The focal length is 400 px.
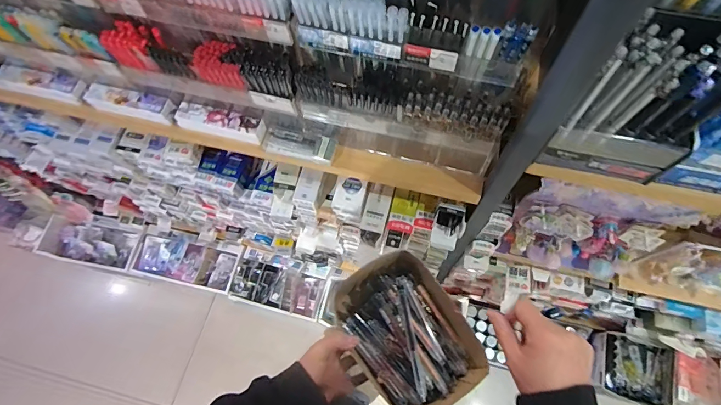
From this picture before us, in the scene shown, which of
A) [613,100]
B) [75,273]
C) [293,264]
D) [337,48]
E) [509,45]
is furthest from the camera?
[75,273]

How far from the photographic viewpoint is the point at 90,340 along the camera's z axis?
6.282 feet

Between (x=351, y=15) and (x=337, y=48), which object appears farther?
(x=337, y=48)

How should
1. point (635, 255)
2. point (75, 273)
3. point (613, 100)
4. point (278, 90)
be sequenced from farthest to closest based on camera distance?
point (75, 273) > point (635, 255) > point (278, 90) > point (613, 100)

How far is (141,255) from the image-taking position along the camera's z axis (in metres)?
1.436

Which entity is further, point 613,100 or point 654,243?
point 654,243

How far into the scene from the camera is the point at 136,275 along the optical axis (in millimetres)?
1451

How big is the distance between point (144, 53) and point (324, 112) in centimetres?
27.4

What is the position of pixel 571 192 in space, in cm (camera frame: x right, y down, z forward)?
(34.1, -1.7, 63.1)

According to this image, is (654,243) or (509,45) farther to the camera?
(654,243)

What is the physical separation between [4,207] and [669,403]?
2.334m

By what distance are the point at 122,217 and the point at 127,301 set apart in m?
0.709

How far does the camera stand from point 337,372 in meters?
0.513

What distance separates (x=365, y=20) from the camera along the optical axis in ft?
1.507

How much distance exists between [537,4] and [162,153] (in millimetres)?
709

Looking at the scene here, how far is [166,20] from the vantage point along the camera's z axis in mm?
565

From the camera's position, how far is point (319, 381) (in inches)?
18.08

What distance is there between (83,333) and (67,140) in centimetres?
148.6

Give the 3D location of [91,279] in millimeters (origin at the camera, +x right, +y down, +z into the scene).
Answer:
(-1242, 352, 1870)

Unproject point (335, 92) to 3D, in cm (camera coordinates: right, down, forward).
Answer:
(-3.4, -15.0, 54.0)

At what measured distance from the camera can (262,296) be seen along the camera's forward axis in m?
1.386

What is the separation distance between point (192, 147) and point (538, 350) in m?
0.688

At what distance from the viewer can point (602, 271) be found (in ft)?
2.498
